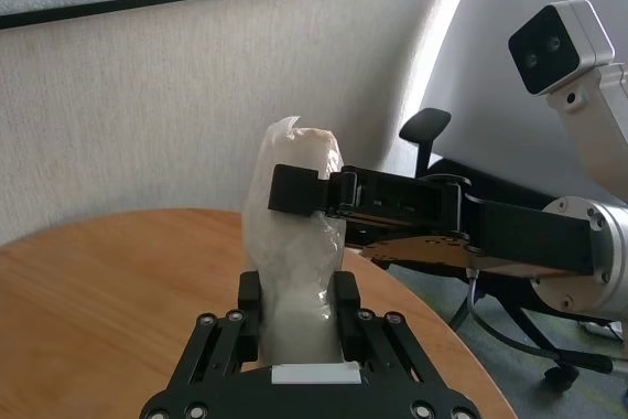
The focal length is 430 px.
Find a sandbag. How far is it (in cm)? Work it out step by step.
Location: (298, 259)
Endpoints: (244, 240), (343, 240)
Apparent size = 343 - 244 = 99 px
True size ≈ 3.9 cm
Depth = focal length × true size / apparent size = 430 × 3.9 / 99 = 16.9 cm
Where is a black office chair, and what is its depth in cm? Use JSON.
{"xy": [425, 132], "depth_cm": 111.7}
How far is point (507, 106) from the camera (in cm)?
115.4
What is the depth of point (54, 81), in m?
0.455
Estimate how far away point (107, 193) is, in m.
0.569
